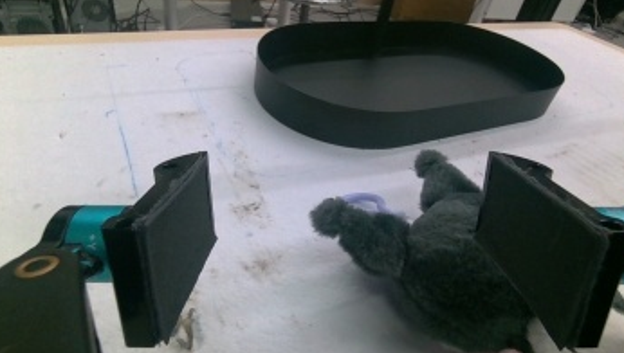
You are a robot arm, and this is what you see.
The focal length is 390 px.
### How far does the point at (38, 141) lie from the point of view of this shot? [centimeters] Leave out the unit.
22.7

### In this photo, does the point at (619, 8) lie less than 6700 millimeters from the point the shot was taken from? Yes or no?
Yes

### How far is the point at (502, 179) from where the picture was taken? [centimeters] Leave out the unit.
9.7

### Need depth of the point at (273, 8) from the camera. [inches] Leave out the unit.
85.4

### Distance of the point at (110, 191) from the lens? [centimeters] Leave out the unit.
20.5

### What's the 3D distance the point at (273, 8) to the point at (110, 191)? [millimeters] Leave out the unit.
2183

